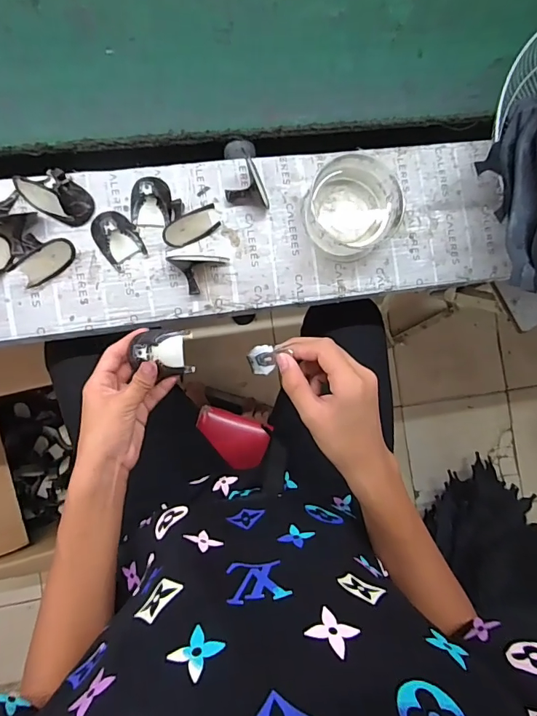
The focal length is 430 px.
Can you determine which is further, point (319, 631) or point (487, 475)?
point (487, 475)

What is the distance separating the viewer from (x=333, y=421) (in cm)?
37.2

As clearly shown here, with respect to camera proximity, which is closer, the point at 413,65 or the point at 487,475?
the point at 413,65

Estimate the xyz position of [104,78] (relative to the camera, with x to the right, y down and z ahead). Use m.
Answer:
(-0.214, -0.364, 0.561)

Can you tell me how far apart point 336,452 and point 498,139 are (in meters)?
0.467

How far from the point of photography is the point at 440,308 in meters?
1.428

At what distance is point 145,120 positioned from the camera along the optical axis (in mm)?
568

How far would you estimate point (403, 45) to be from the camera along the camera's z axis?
0.618 meters

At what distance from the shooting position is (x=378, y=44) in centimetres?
61.4

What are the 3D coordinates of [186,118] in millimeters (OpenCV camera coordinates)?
(-109, -320, 574)

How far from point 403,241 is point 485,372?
108.6 centimetres

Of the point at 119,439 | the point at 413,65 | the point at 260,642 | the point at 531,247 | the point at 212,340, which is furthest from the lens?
the point at 212,340

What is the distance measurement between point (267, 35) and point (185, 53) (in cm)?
11.7

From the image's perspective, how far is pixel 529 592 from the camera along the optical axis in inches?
51.96

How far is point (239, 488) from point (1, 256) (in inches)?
15.53

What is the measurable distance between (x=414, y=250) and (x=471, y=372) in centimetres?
104.9

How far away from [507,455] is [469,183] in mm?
1195

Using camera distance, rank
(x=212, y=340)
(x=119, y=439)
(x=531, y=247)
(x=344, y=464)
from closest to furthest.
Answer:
(x=344, y=464), (x=119, y=439), (x=531, y=247), (x=212, y=340)

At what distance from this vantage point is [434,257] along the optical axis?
1.964 feet

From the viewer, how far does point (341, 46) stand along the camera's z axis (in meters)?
0.603

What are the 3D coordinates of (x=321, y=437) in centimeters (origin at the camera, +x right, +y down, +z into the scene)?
(4.7, 7.1, 38.1)

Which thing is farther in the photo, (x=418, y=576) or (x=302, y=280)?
(x=302, y=280)

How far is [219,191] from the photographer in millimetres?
561
